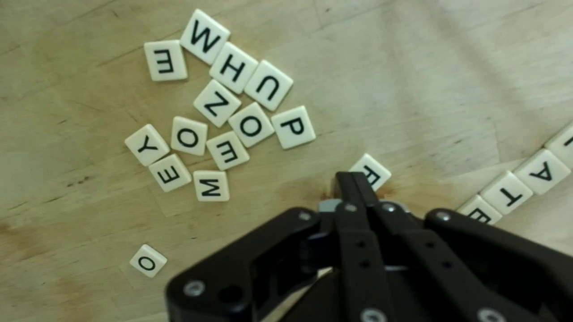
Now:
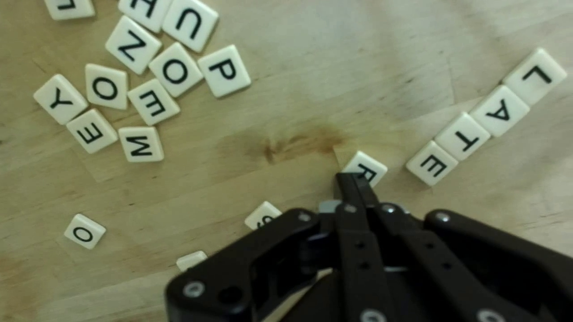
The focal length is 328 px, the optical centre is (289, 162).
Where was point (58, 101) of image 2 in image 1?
[145, 146]
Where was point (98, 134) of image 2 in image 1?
[175, 175]
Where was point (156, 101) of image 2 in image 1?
[230, 150]
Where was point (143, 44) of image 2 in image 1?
[226, 102]
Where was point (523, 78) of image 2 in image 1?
[564, 144]
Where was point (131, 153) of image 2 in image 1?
[202, 193]
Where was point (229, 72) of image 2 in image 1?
[298, 128]
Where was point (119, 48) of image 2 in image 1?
[205, 105]
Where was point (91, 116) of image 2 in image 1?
[171, 160]
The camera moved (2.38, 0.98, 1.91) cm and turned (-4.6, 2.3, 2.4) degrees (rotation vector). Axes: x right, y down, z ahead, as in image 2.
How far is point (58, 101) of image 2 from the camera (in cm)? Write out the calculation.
Match in image 1: (145, 146)
Lens distortion: small
With the camera's turn undone = (145, 146) rotated by (4.6, -2.3, -2.4) degrees = (127, 125)
Disparity in x = 127 - 58 = 69 px
Pixels from centre = 127 - 289 = -162 px
Depth = (focal length × move right - pixels from centre × move ahead) / disparity = (328 × 2.38 - (-162) × 1.91) / 69 = (780.64 - (-309.42)) / 69 = 1090.06 / 69 = 15.8 cm
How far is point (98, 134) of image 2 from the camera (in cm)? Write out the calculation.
Match in image 1: (175, 175)
Lens distortion: small
With the camera's turn undone = (175, 175) rotated by (4.6, -2.3, -2.4) degrees = (160, 154)
Disparity in x = 160 - 98 = 62 px
Pixels from centre = 160 - 289 = -129 px
Depth = (focal length × move right - pixels from centre × move ahead) / disparity = (328 × 2.38 - (-129) × 1.91) / 62 = (780.64 - (-246.39)) / 62 = 1027.03 / 62 = 16.6 cm
